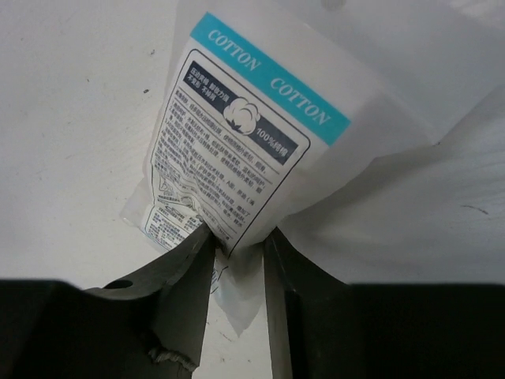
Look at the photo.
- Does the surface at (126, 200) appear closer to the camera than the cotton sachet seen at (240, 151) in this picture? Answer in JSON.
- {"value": false}
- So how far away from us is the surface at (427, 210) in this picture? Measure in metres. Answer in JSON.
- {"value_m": 0.125}
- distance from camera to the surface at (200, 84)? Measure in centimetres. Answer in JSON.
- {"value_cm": 10.9}
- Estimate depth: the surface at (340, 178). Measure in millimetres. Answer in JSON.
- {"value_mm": 119}
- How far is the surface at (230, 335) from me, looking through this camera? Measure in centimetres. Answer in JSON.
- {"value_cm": 21.7}
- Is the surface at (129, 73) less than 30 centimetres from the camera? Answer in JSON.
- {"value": true}
